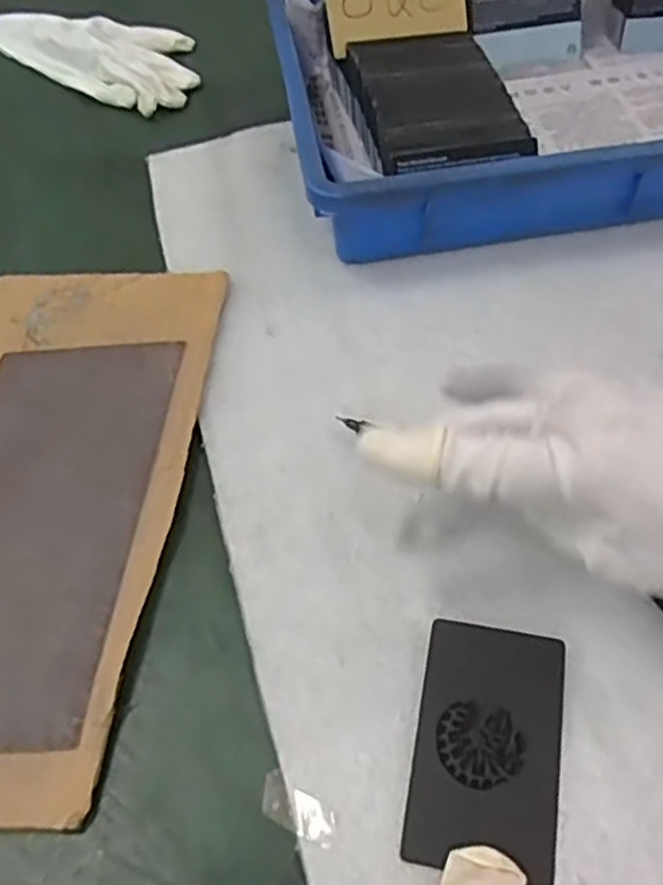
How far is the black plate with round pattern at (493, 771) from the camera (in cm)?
29.0
